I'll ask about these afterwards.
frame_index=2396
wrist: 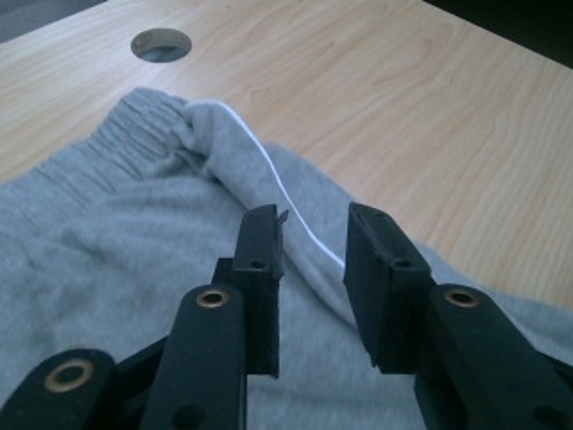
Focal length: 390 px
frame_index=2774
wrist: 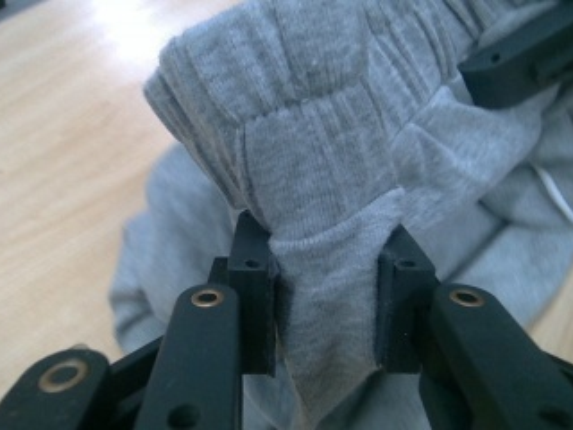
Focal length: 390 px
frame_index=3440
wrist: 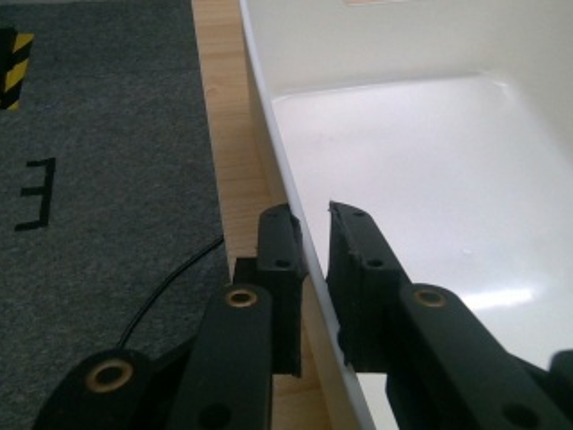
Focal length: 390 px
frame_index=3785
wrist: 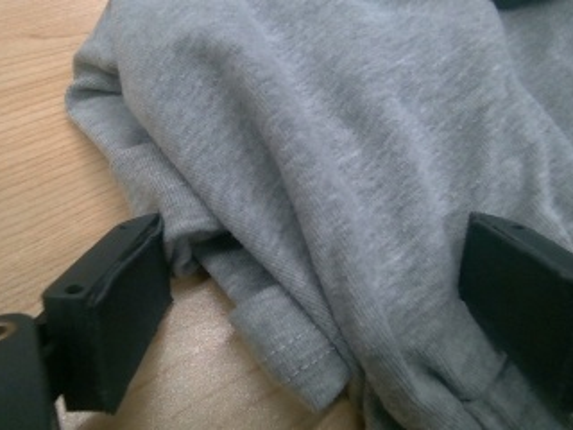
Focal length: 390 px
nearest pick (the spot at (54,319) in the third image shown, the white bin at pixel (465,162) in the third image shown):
white bin at pixel (465,162) in the third image shown
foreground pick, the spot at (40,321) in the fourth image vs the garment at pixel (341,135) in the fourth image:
spot at (40,321) in the fourth image
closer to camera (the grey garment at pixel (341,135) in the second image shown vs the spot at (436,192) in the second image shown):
grey garment at pixel (341,135) in the second image shown
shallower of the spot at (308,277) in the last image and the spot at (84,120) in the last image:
spot at (308,277) in the last image
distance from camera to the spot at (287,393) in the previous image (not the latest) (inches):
6.5
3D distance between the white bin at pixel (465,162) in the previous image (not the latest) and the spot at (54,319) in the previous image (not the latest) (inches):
31.7
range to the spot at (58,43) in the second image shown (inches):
11.7
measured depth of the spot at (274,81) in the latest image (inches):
3.5
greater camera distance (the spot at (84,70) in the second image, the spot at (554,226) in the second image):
spot at (84,70) in the second image
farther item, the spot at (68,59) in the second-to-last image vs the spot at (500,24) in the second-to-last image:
spot at (68,59) in the second-to-last image
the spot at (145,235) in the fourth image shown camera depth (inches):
3.2
